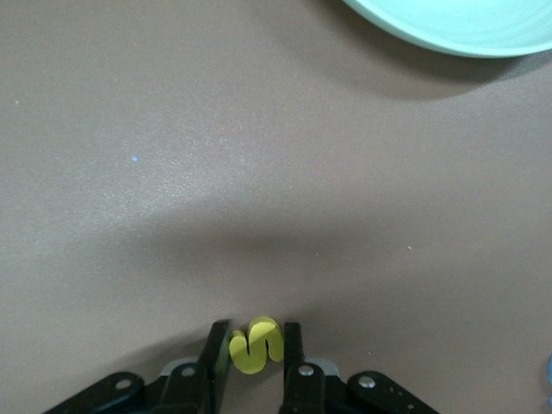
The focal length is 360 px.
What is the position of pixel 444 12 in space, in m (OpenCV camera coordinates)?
(0.083, -0.096, 0.173)

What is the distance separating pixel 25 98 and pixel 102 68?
0.112ft

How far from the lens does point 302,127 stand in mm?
167

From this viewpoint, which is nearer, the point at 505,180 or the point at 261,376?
the point at 261,376

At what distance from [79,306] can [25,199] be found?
0.051 meters

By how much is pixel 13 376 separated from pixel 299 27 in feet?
0.652

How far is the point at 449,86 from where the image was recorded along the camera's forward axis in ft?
0.586

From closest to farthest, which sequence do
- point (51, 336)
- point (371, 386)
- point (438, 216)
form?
point (371, 386)
point (51, 336)
point (438, 216)

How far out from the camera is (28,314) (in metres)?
0.149

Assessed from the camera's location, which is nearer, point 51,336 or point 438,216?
point 51,336

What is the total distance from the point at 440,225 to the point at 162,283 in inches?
5.37

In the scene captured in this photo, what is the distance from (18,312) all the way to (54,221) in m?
0.041

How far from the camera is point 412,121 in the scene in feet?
0.575

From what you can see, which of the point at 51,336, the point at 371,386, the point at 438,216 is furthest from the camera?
the point at 438,216

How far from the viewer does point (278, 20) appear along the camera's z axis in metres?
0.166

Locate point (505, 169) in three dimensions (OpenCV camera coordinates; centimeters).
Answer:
(11.9, -1.9, 18.2)

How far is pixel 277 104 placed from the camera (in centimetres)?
16.6

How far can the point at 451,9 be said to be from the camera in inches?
6.86

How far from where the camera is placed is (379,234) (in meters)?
0.172

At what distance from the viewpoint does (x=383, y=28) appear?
17.3 centimetres

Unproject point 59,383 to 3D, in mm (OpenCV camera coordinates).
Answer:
(-93, 75, 150)

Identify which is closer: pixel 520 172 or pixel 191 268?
pixel 191 268

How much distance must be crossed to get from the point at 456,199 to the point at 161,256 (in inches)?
5.73
